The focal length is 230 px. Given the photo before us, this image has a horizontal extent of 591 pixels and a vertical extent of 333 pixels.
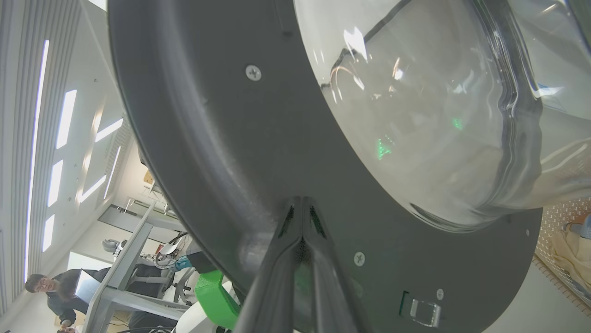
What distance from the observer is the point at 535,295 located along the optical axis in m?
0.373

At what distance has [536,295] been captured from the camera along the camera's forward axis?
37.2cm

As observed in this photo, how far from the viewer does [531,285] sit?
38.3cm

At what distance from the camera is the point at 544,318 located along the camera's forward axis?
34.9 centimetres

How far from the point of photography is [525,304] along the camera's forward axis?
14.95 inches
